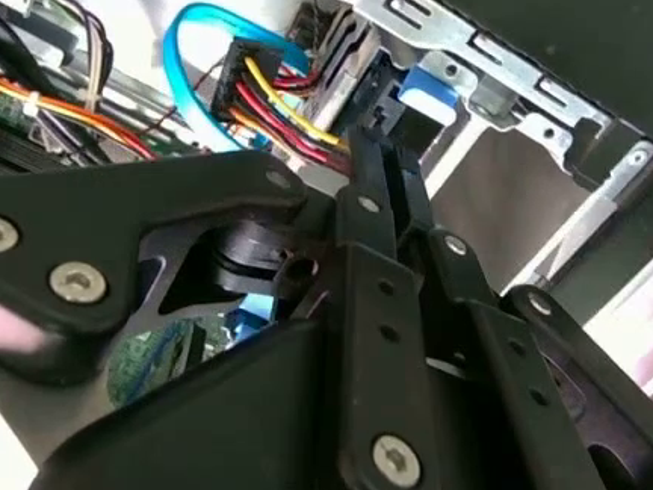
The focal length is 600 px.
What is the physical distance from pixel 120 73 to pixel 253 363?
284 millimetres

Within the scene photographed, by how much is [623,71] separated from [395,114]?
0.061 metres

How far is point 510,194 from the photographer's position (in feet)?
0.830

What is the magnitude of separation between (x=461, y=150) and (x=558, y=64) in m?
0.042

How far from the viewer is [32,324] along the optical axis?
0.067 meters

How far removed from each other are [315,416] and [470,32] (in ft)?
0.355

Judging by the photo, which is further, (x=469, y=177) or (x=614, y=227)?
(x=469, y=177)

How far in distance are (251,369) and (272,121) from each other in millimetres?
102

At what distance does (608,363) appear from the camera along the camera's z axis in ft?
0.359

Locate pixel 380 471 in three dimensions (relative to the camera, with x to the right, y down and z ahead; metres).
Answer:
(0.006, 0.024, 0.065)

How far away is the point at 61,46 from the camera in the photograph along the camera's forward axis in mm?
305

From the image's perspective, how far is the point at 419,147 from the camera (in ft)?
0.597

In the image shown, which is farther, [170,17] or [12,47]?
[170,17]

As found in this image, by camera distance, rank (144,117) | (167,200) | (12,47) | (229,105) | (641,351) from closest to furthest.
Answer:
(167,200)
(229,105)
(12,47)
(144,117)
(641,351)

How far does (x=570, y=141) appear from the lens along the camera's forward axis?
6.75 inches

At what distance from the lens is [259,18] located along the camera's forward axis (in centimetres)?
30.3

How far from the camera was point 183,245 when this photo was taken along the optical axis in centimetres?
9.8

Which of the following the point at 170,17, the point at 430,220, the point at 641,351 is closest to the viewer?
the point at 430,220

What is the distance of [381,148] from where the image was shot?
0.155m

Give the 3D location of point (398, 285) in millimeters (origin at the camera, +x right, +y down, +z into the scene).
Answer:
(12, 6, 97)

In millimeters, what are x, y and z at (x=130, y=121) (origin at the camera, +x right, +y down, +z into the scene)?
(-109, -69, 331)

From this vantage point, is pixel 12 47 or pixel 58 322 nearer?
pixel 58 322

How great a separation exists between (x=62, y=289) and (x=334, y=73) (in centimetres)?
14.2
